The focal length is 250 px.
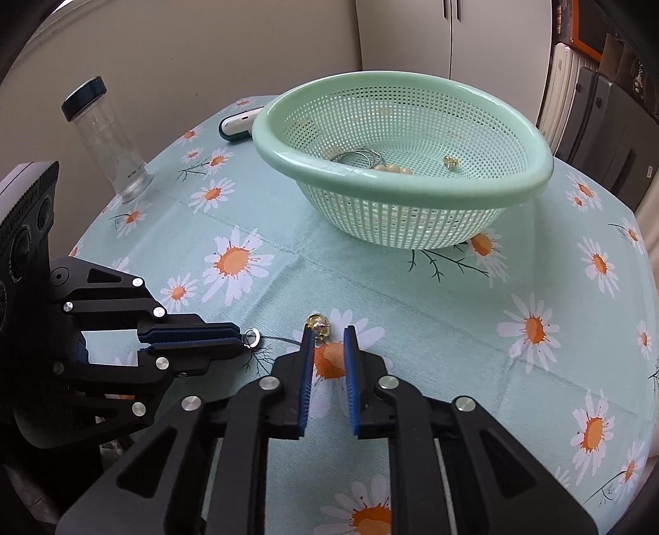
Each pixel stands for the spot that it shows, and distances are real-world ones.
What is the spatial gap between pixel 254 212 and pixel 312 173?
0.120m

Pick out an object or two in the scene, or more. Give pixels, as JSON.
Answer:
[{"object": "gold ring", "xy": [318, 322]}, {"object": "bead bracelet", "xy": [395, 168]}, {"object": "black lid", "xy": [84, 98]}, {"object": "green mesh basket", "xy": [531, 181]}]

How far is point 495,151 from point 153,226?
346 mm

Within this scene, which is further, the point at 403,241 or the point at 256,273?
the point at 256,273

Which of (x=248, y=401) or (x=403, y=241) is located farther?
(x=403, y=241)

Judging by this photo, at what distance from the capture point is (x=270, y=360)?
5.40 inches

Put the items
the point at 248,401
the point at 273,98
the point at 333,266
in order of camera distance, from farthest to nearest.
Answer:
the point at 273,98 → the point at 333,266 → the point at 248,401

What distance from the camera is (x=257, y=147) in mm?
123

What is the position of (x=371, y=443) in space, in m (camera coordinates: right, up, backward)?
(0.023, -0.085, -0.106)

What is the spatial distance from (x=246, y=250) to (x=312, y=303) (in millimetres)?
70

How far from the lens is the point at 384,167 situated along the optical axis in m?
0.203

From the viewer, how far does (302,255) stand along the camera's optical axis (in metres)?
0.174

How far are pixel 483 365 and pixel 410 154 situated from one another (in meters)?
0.201

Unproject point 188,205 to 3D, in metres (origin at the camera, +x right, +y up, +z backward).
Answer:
(-0.145, 0.073, -0.232)

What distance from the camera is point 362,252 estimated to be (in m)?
0.169

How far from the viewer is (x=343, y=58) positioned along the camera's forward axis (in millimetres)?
940

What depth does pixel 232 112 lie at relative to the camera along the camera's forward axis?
0.384 meters

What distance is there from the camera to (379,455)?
0.101 metres
